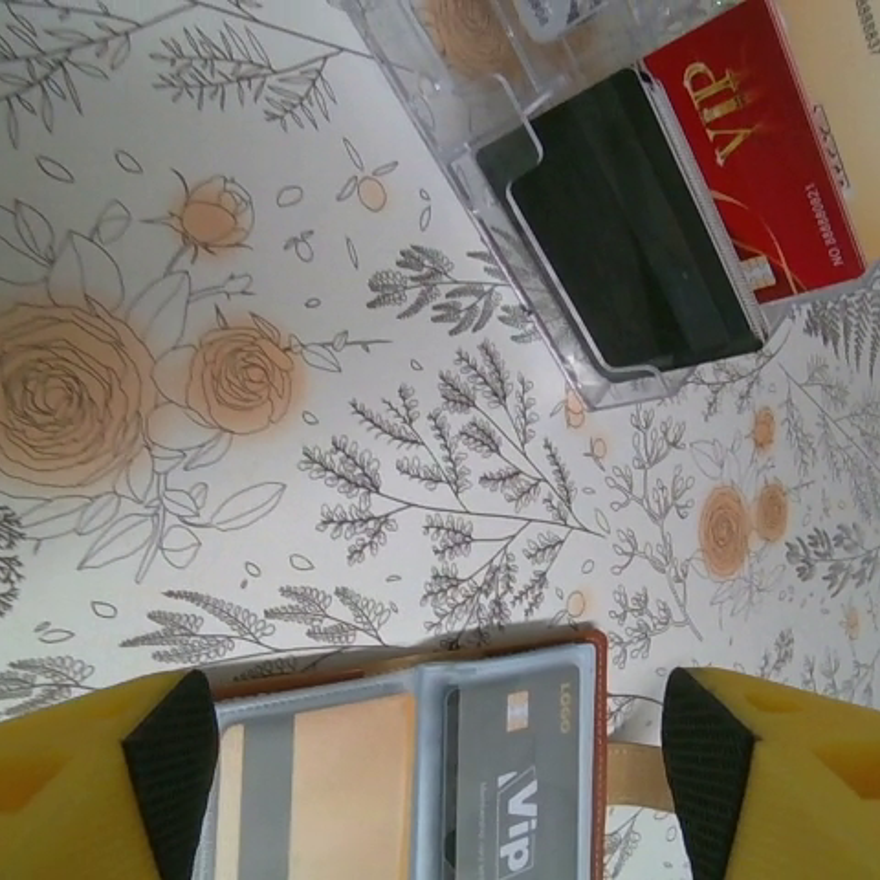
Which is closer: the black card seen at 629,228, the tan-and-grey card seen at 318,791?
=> The tan-and-grey card
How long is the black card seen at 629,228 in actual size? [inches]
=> 3.5 inches
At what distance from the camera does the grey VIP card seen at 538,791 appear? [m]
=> 0.215 metres
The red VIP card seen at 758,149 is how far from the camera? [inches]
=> 7.7 inches
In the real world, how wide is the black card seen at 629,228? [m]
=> 0.048 metres
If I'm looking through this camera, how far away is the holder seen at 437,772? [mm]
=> 193 millimetres
